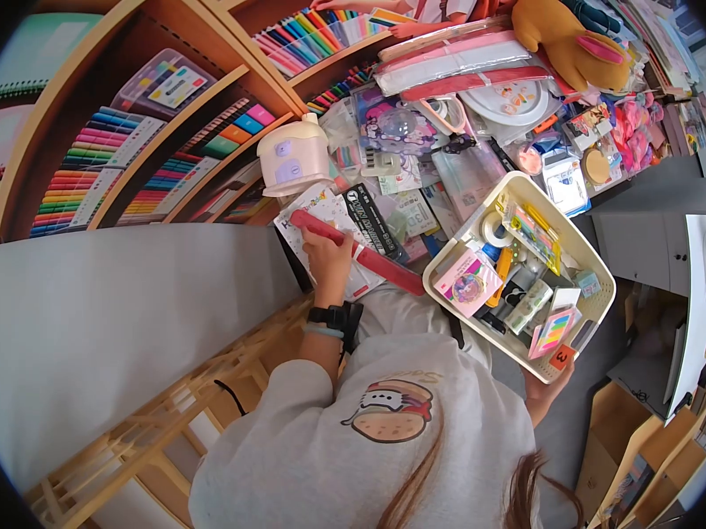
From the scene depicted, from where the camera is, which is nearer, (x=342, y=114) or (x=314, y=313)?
(x=314, y=313)

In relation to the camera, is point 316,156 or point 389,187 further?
point 389,187

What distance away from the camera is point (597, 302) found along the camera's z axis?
0.389m

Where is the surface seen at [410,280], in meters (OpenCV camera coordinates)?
(0.109, 0.031, 0.507)

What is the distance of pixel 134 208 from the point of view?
44.1cm

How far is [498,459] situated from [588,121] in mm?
607

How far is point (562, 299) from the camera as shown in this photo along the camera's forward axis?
38.3 cm

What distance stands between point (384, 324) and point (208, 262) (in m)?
0.610

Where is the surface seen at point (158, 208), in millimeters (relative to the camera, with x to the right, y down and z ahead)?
(-464, -130, 514)

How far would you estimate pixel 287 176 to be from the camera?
0.466 meters

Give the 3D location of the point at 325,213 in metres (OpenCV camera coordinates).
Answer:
(-0.055, -0.101, 0.526)

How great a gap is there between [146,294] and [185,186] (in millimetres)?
275

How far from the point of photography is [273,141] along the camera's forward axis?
461mm

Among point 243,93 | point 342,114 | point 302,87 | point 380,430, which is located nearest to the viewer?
point 380,430

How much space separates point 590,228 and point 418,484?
5.390 feet

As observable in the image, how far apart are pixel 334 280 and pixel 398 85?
1.103 feet

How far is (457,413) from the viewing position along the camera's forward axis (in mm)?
203

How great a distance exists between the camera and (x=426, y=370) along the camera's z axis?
0.257 m

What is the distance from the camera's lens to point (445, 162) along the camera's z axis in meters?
0.463

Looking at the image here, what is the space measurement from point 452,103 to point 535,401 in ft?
1.881

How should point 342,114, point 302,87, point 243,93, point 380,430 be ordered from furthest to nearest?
point 342,114 → point 302,87 → point 243,93 → point 380,430

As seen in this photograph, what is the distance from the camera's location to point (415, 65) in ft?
1.161

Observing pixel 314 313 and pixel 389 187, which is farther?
pixel 389 187
